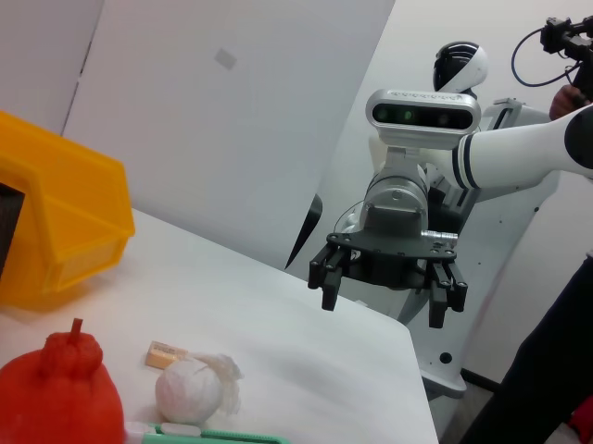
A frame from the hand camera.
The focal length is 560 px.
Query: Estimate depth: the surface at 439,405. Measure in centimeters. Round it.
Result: 226
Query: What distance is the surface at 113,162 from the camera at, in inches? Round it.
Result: 22
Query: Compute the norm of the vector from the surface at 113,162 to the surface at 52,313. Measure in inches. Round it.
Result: 6
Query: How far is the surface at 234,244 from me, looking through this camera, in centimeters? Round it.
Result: 91
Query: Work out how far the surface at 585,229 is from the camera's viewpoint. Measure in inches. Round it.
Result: 115
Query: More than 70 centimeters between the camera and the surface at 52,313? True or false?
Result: False.
